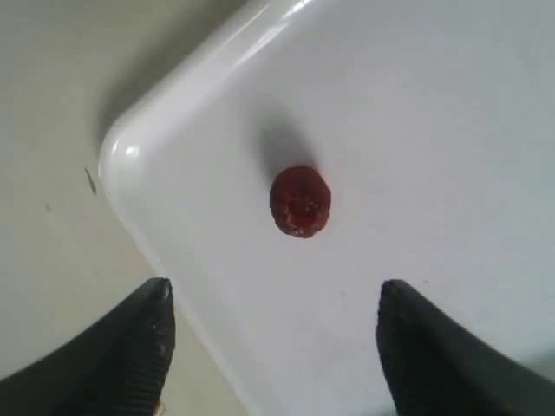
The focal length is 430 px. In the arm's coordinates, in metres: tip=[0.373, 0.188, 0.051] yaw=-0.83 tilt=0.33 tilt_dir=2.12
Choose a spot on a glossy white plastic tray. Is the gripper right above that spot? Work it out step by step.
Glossy white plastic tray: pixel (419, 103)
Spot straight below the gripper: (314, 239)
Error right in the image ≈ 0.032 m
Error up in the image ≈ 0.052 m
Image right, in the arm's axes = (cos(yaw), sin(yaw)) = (cos(-0.83), sin(-0.83)) = (0.675, -0.738)
Image up, in the arm's axes = (-sin(yaw), cos(yaw)) = (0.738, 0.675)
Move = error right * image right + error up * image up = 0.032 * (0.675, -0.738) + 0.052 * (0.738, 0.675) = (0.060, 0.011) m
New position = tip + move = (0.373, 0.188) + (0.060, 0.011) = (0.433, 0.199) m
Distance to move = sqrt(0.060^2 + 0.011^2) = 0.061 m
Lined up (within 0.02 m)? 0.061 >= 0.02, so no
